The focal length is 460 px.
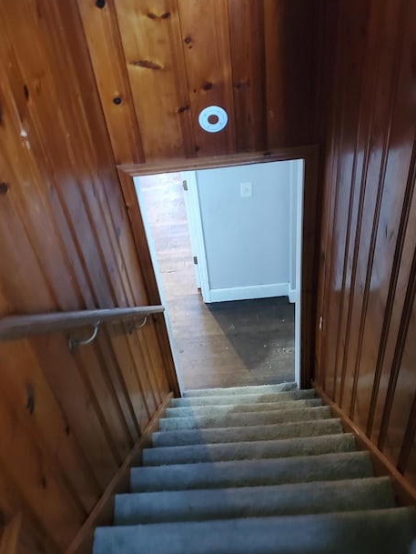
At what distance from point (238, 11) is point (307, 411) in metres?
2.13

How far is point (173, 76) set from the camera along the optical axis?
6.64 feet

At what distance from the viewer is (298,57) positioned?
1.99 meters

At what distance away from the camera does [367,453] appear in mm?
2026

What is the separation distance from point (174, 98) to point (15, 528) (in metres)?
1.74

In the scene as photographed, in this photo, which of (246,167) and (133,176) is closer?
(133,176)

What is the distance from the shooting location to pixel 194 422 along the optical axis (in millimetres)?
2821

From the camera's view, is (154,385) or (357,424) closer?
(357,424)

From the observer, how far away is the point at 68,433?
1467mm

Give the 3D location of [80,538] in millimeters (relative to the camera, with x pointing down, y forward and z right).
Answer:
(834, 1499, -409)

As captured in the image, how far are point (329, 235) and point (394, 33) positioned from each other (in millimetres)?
1149

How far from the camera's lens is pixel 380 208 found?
5.12 ft

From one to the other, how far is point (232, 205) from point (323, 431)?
6.89 ft

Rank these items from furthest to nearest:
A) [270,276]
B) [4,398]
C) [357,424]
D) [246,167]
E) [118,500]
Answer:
[270,276] → [246,167] → [357,424] → [118,500] → [4,398]

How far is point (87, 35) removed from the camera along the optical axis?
1885 mm

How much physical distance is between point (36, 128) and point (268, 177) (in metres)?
2.67

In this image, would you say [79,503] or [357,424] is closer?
[79,503]

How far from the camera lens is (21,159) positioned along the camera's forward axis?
49.3 inches

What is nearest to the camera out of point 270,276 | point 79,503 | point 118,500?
point 79,503

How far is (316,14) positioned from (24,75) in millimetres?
1233

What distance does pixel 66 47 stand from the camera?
5.48ft

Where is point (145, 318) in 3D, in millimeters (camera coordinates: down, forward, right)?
(237, 2646, -361)

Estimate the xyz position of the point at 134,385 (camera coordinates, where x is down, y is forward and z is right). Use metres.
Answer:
(0.55, 2.35, -0.37)
